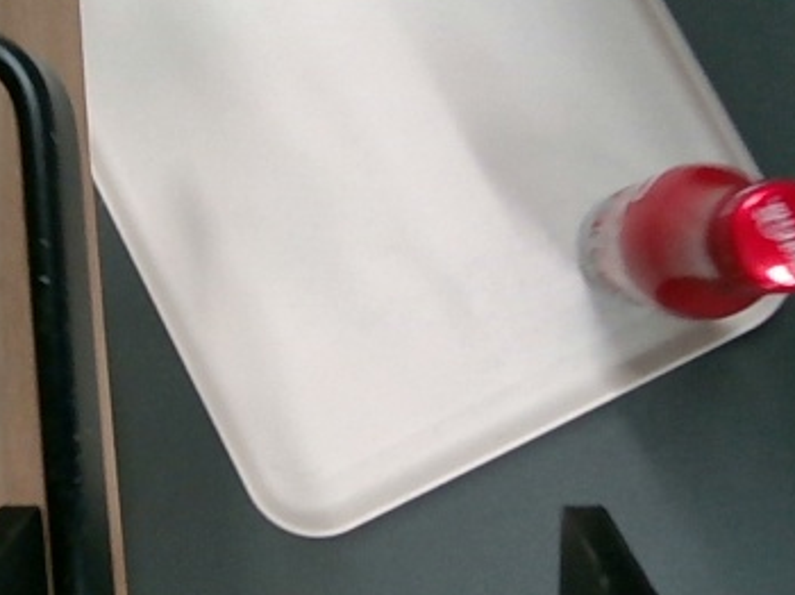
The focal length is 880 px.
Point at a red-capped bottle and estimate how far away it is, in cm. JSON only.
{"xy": [698, 241], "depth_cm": 25.9}
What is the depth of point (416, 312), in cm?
41.2
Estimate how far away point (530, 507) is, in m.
0.405
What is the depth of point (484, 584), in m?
0.405
